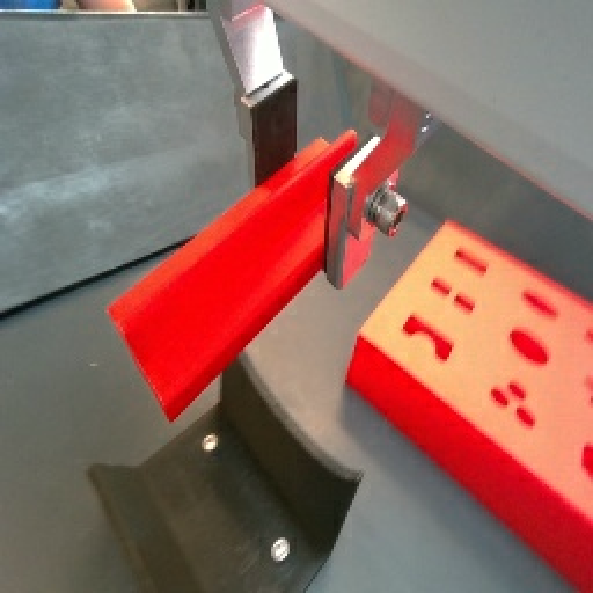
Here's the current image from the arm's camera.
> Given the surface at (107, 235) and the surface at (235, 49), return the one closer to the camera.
the surface at (235, 49)
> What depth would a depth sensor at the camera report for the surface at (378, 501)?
27 centimetres
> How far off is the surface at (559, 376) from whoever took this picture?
31 centimetres
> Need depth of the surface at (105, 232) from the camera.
37 centimetres
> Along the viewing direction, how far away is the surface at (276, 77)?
14 centimetres
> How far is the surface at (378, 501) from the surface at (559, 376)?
19 centimetres
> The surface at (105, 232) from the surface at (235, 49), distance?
29 centimetres
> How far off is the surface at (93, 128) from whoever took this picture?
37 centimetres
